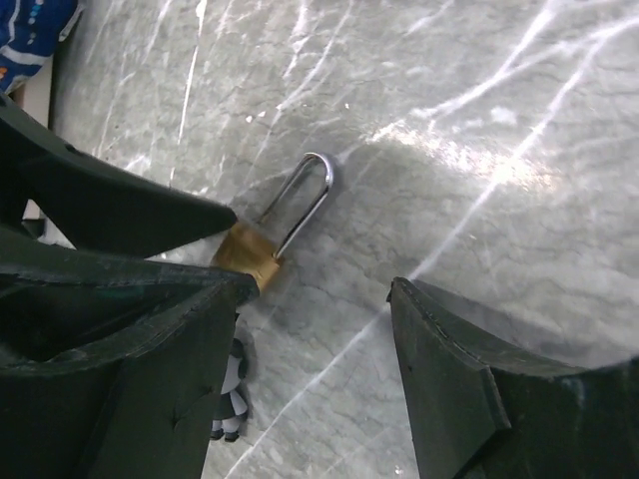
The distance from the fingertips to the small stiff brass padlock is 6 centimeters.
